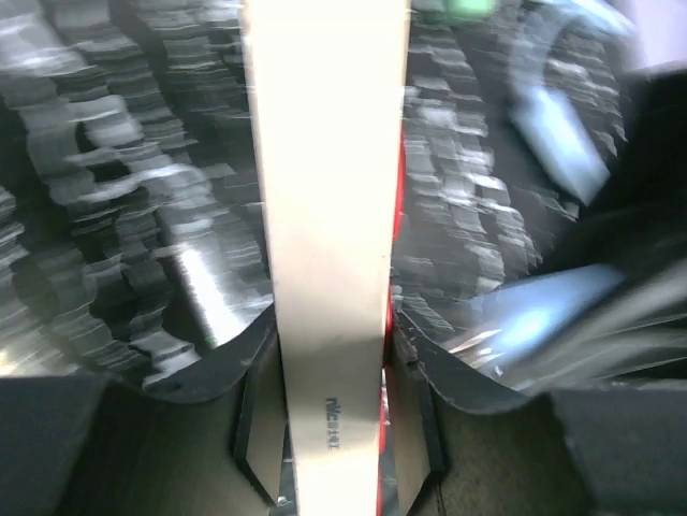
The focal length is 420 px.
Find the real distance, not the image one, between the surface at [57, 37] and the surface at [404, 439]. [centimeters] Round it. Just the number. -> 28
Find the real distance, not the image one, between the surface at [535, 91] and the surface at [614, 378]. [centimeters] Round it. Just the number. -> 39
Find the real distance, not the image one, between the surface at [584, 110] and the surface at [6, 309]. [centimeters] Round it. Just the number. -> 62
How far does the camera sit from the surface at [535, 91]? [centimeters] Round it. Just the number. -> 45
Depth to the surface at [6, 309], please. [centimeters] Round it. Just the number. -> 22
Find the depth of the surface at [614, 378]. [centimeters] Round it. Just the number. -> 15
